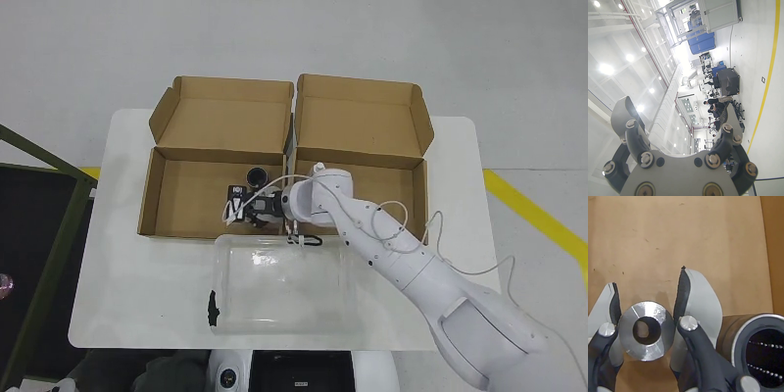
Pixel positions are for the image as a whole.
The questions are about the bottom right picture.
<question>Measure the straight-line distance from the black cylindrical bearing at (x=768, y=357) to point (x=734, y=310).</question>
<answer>Estimated: 6.0 centimeters.</answer>
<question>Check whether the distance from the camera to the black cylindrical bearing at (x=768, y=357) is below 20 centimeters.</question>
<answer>Yes</answer>
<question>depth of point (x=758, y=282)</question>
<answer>Around 19.6 centimeters.</answer>
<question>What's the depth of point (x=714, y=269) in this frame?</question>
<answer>About 18.6 centimeters from the camera.</answer>
